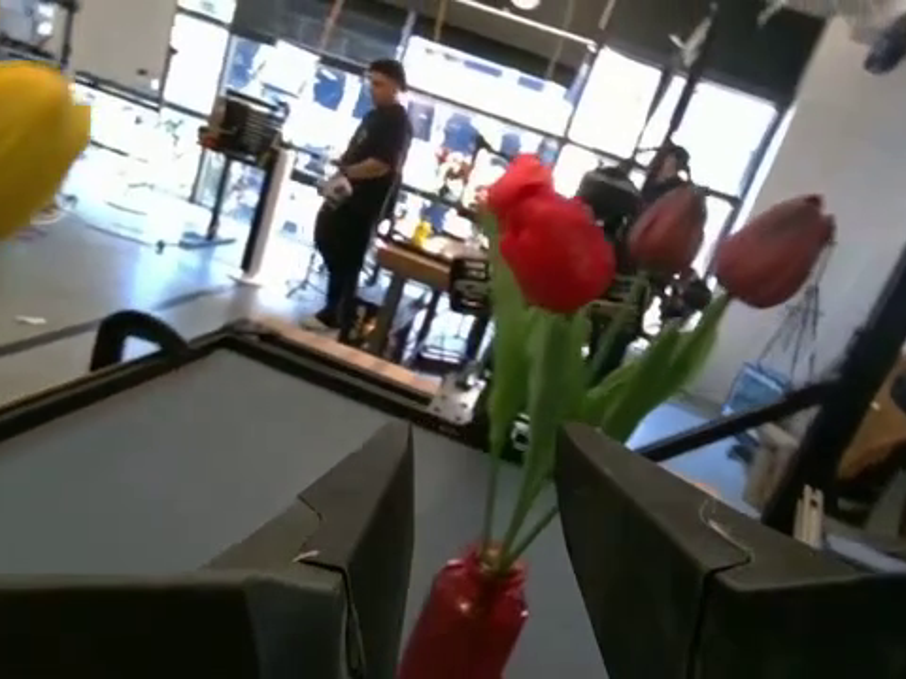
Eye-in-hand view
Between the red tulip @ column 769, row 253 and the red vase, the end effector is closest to the red tulip.
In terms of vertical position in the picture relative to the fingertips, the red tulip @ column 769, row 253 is further up.
